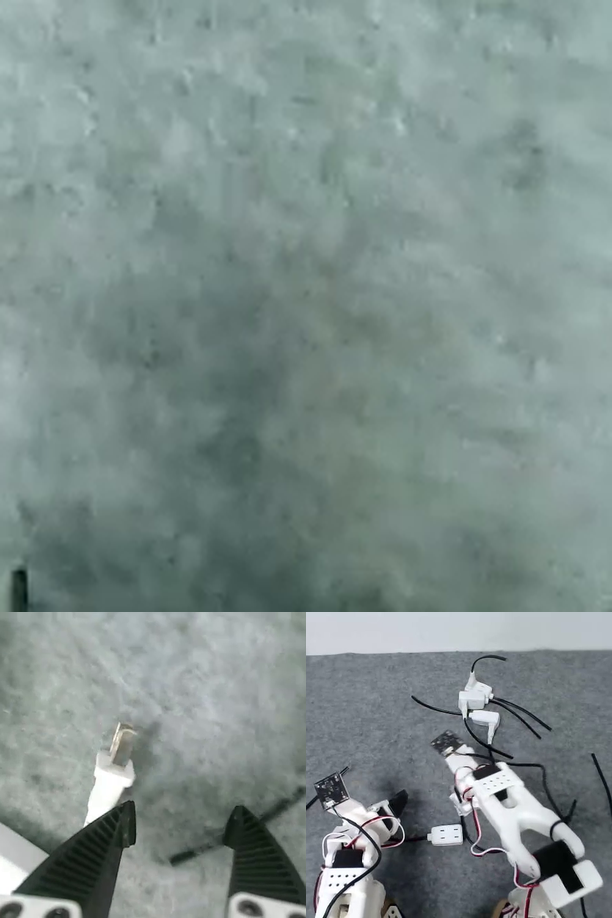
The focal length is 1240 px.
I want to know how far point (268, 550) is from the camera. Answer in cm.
About 15.3 cm.

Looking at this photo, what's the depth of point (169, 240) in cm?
About 15.8 cm.

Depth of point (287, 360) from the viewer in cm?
About 16.0 cm.

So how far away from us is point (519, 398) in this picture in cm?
About 17.1 cm.

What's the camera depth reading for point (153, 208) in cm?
About 15.8 cm.

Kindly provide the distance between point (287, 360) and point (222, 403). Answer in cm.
About 1.1 cm.

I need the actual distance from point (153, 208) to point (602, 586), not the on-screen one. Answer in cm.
About 7.8 cm.

